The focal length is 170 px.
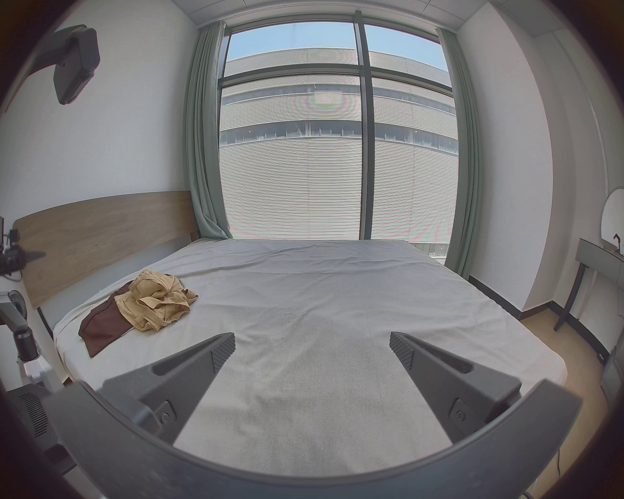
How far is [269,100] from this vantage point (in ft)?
3.979

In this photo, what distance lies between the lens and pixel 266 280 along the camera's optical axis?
2.434ft

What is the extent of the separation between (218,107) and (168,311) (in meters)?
1.784

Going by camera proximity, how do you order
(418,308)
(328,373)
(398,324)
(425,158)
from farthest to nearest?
(425,158) → (418,308) → (398,324) → (328,373)

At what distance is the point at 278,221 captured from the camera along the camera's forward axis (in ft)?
5.015

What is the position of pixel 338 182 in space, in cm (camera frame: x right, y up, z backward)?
(24.0, 59.7, -144.1)

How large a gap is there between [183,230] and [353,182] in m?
1.590

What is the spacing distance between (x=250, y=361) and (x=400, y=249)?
1.178m

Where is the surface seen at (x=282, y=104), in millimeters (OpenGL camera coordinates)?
(-265, 1314, -1226)

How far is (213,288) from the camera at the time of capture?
660mm

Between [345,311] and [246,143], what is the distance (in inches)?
61.97

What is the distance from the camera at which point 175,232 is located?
1170mm

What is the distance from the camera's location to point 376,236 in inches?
57.47

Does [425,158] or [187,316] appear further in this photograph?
[425,158]

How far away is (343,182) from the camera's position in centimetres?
144.1

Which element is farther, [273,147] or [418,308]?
[273,147]

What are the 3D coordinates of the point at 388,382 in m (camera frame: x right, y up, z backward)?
(0.163, -0.282, -0.280)

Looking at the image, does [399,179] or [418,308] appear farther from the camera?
[399,179]

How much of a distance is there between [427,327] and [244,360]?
0.517 meters

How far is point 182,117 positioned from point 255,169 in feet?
3.179

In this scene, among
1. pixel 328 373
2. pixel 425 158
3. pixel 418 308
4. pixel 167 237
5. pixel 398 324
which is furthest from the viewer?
pixel 425 158

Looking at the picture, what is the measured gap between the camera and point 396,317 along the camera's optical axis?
0.480 metres

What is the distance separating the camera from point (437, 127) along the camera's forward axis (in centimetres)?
112.1
